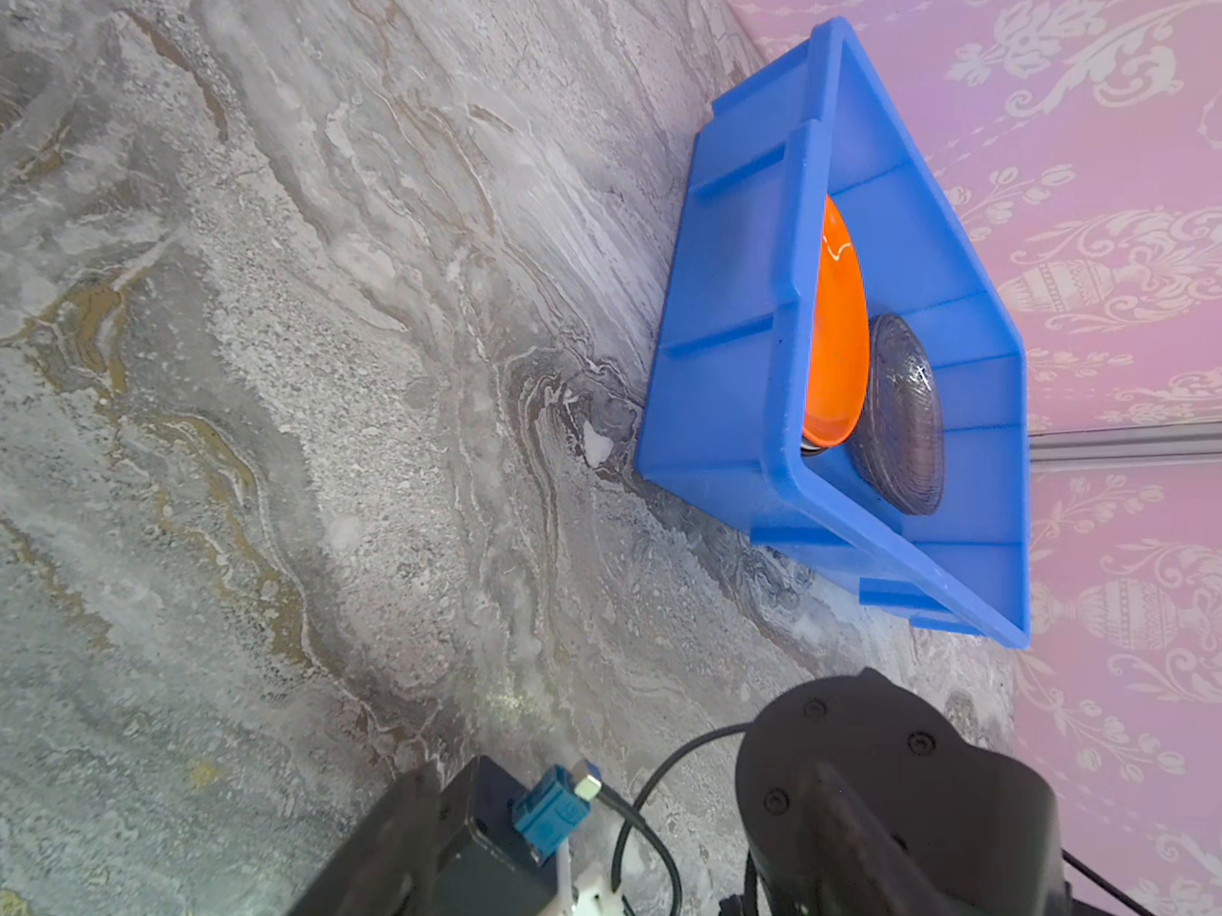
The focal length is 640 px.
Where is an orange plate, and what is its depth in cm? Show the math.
Position in the image: (843, 329)
Opposite edges: (831, 447), (851, 243)
Size in pixels = sqrt((851 - 831)**2 + (447 - 243)**2) = 205 px
True size ~ 13.5 cm
Depth = focal length * true size / size in pixels = 640 * 13.5 / 205 = 42.1 cm
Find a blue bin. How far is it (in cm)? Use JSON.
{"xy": [805, 134], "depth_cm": 29.5}
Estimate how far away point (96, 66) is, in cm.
18.4
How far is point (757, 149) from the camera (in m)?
0.339
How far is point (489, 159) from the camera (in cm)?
28.1
